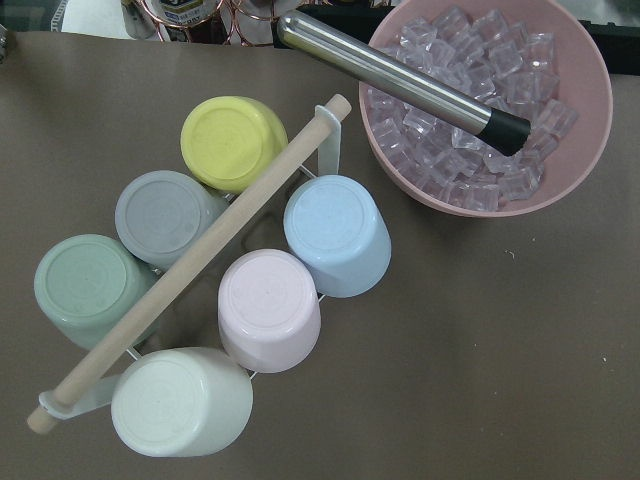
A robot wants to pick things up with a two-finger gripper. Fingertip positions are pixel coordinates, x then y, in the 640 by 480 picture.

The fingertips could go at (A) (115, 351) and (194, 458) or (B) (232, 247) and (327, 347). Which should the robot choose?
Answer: B

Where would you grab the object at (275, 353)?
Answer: [[213, 269], [310, 361]]

